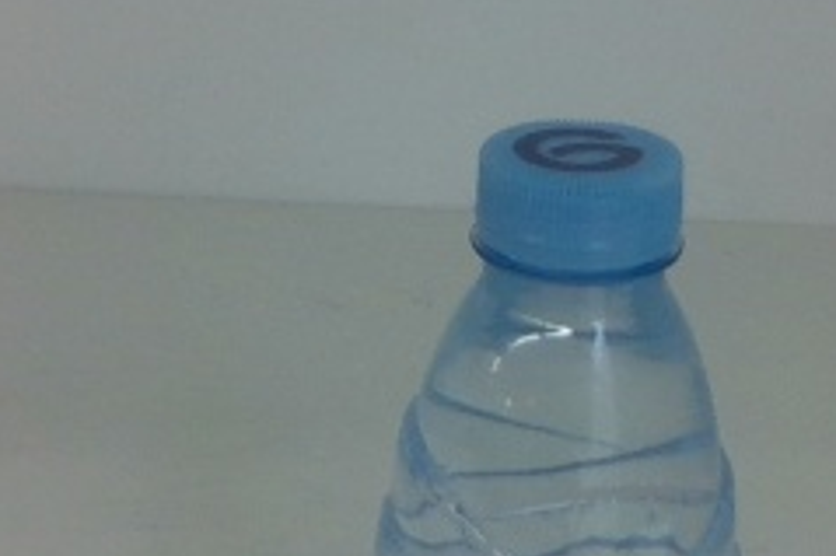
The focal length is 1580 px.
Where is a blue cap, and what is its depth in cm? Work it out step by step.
Pixel: (575, 180)
Edges: (477, 201), (680, 201)
Apparent size = 680 − 477 = 203 px
Physical size ≈ 3.0 cm
Depth = focal length × physical size ÷ apparent size = 1580 × 3.0 ÷ 203 = 23.3 cm
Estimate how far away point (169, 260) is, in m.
0.589
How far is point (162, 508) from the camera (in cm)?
44.0
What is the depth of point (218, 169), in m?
0.643
